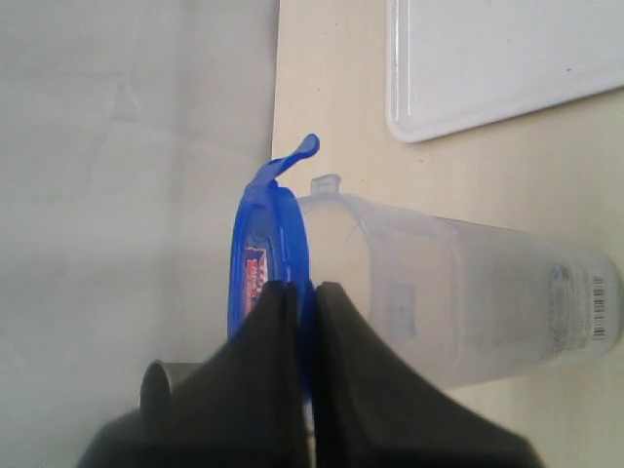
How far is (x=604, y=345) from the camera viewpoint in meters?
0.23

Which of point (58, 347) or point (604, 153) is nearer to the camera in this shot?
point (604, 153)

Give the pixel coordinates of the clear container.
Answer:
[458, 293]

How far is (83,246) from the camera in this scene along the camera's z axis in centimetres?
45.9

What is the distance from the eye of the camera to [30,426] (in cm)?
42.8

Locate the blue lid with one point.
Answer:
(265,255)

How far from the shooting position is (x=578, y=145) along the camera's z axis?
0.26m

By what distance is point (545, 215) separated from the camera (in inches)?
10.86

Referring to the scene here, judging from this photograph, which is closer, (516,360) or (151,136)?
(516,360)

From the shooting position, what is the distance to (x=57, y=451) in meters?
0.44

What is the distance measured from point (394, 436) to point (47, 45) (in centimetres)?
50.4

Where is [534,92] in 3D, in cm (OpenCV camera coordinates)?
(13.3, -7.1, 28.7)

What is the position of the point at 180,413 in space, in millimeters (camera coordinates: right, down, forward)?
(-16, 26, 61)

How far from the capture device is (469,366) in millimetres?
176

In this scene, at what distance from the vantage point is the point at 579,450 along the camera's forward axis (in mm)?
248

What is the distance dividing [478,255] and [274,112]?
1.404 feet

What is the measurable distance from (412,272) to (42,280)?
1.306 ft

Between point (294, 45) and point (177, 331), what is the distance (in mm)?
338
